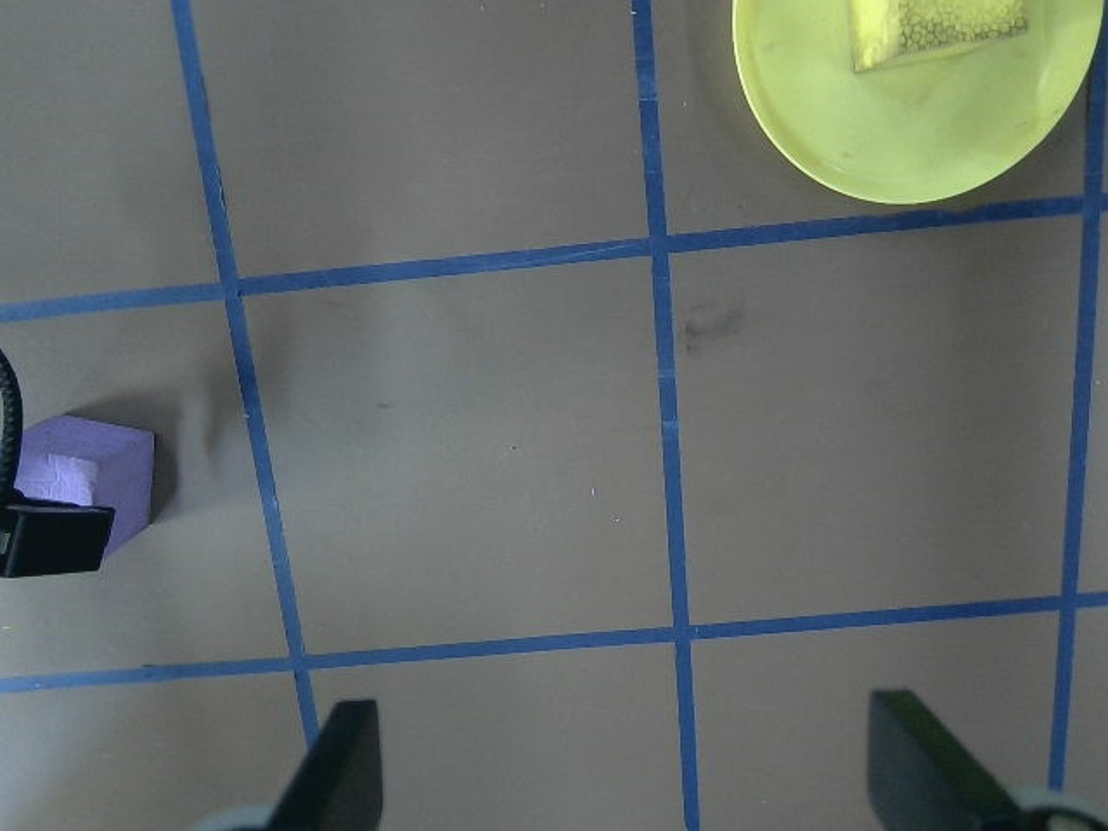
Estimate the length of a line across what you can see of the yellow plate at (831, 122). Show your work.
True span ≈ 16.5 cm
Edge pixels: (748, 102), (1070, 102)
Apparent span = 1070 - 748 = 322 px
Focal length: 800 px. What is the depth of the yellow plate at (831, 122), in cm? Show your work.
Distance from the camera = focal length · true span / apparent span = 800 · 16.5 / 322 = 41.0 cm
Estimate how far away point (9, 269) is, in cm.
45.9
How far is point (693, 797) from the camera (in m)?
0.535
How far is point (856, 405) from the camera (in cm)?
46.9
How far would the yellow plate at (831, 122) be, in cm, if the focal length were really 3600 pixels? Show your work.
Distance from the camera = focal length · true span / apparent span = 3600 · 16.5 / 322 = 184.5 cm
